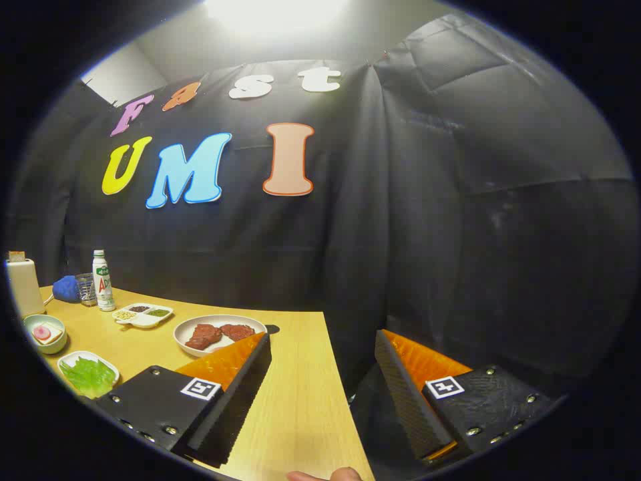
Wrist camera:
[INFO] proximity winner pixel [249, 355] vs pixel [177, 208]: Pixel [249, 355]
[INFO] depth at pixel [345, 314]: 66.7cm
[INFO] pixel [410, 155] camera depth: 59.1cm
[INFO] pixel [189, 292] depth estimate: 66.7cm
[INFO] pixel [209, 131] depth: 68.5cm
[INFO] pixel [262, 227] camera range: 67.8cm
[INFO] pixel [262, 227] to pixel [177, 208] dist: 35.7cm
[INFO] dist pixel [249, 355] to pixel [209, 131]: 91.4cm
